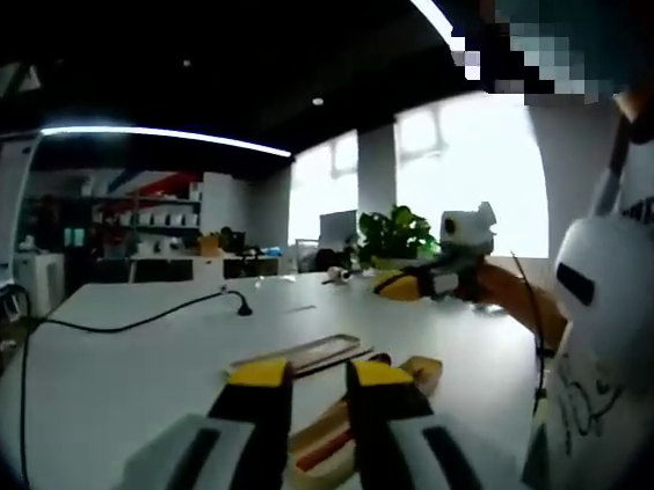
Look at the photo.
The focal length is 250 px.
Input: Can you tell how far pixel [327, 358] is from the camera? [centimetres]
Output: Its depth is about 34.7 centimetres.
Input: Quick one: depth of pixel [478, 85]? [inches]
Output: Estimated at 75.5 inches.
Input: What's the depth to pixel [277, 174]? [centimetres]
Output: It's roughly 504.4 centimetres from the lens.
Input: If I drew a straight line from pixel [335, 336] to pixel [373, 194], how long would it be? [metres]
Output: Close to 2.944 metres.
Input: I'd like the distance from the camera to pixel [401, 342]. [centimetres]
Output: Depth: 41.3 centimetres.
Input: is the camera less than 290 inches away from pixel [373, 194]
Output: yes
